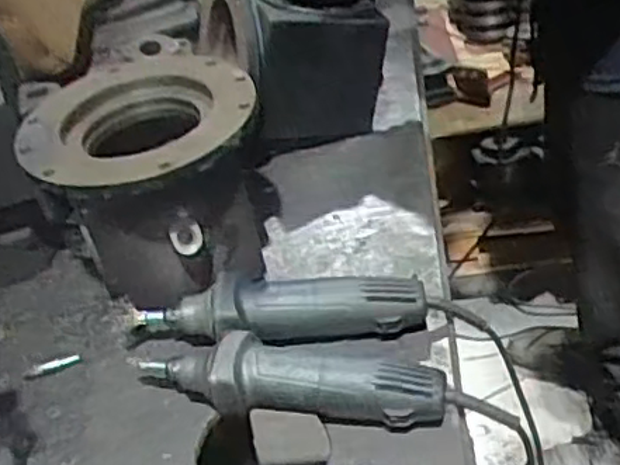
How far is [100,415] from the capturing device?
0.75 m

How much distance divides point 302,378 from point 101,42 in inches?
32.62

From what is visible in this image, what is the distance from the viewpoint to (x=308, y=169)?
99.7 cm

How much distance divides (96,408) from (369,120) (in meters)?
0.56

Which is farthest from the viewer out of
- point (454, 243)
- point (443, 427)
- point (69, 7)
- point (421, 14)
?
point (421, 14)

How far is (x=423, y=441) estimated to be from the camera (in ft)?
2.23

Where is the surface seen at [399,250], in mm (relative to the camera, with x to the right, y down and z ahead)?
(96, 20, 871)

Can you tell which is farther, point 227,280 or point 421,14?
point 421,14

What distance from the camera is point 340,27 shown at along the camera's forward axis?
95.8cm

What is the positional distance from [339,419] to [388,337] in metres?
0.10

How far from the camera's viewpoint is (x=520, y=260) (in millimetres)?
1674

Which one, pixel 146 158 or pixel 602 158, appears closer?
pixel 146 158

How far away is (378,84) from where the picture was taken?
3.487 ft

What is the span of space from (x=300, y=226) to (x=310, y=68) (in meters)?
0.21

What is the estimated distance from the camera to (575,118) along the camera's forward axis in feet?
2.89

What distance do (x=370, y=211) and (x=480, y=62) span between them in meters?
0.95

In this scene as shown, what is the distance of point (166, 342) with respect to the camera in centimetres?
82.8

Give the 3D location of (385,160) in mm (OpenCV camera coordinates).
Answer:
(93, -88, 1003)

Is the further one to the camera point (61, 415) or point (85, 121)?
point (85, 121)

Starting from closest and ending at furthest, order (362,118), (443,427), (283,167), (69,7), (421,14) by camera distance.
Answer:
(443,427) → (283,167) → (362,118) → (69,7) → (421,14)

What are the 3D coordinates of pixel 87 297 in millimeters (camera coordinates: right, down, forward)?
(-241, 71, 896)

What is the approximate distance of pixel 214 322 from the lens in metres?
0.76

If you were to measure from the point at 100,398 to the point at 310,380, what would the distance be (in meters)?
0.21
